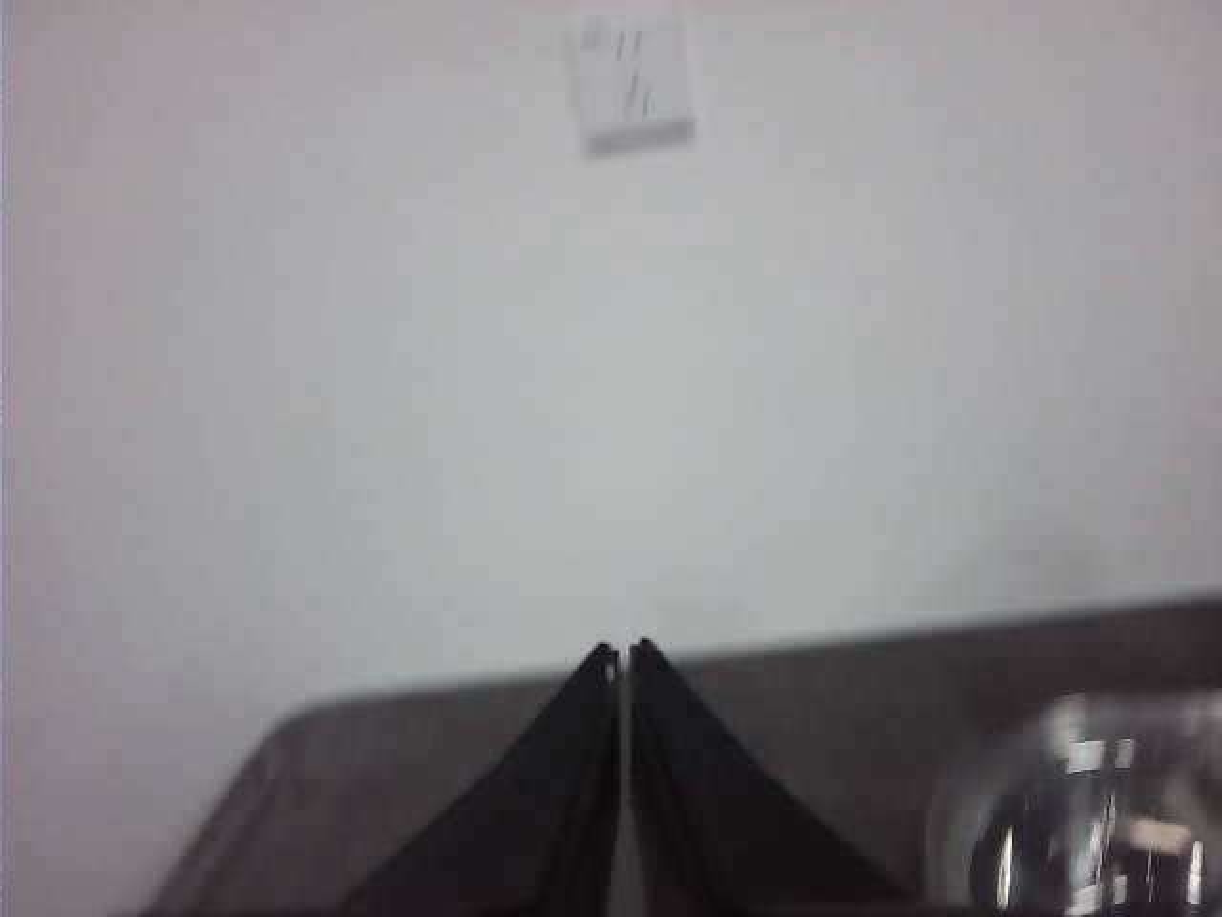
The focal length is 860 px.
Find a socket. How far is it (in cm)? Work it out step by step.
Position in the image: (631, 81)
Opposite edges: (569, 87), (690, 72)
Span in the image = sqrt((690 - 569)^2 + (87 - 72)^2) = 122 px
Physical span ≈ 10.1 cm
Depth = focal length * physical span / span in the image = 860 * 10.1 / 122 = 71.2 cm
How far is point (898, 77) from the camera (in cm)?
71.9
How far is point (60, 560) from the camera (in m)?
0.776
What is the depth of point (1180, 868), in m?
0.413
